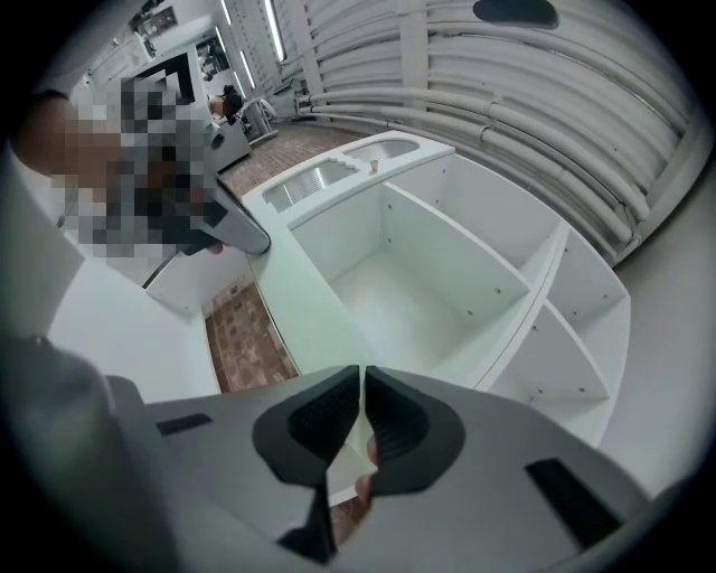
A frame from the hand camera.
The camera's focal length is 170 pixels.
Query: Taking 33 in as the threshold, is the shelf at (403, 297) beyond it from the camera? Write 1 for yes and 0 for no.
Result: 0
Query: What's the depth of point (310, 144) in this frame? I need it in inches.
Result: Approximately 55.5 in.
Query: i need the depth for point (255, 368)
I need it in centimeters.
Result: Approximately 50.5 cm.
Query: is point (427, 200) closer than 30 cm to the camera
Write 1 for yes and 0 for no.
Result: 0
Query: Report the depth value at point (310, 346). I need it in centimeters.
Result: Approximately 12.5 cm.
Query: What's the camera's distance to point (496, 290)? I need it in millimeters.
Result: Approximately 274 mm.
